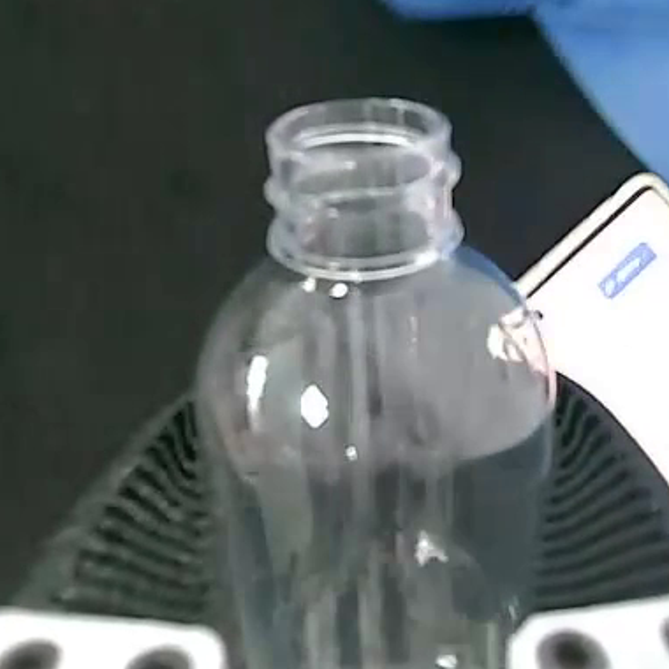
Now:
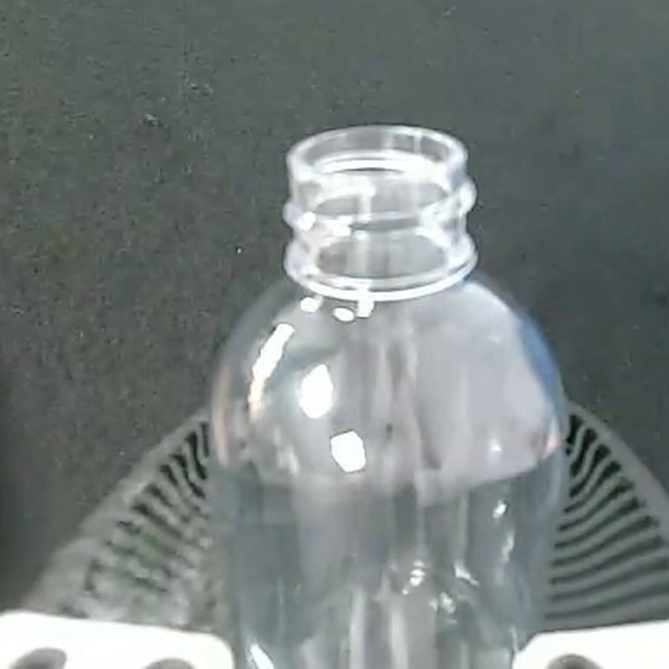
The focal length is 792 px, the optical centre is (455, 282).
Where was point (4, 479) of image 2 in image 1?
out of view
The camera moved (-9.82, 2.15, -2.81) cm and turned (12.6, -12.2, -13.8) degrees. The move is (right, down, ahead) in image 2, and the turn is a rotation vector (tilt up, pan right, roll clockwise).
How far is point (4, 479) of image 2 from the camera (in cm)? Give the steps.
Same point in image 1: out of view, so can't triangulate
Depth by eye ≈ 24.1 cm
